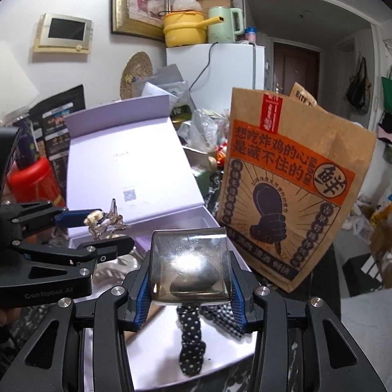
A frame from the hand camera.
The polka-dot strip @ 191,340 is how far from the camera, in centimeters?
15.3
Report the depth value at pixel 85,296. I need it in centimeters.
9.1
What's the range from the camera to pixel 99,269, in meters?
0.214
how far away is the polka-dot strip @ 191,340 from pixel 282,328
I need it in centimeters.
15.3
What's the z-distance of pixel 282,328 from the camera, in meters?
0.049
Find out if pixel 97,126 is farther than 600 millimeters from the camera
No.
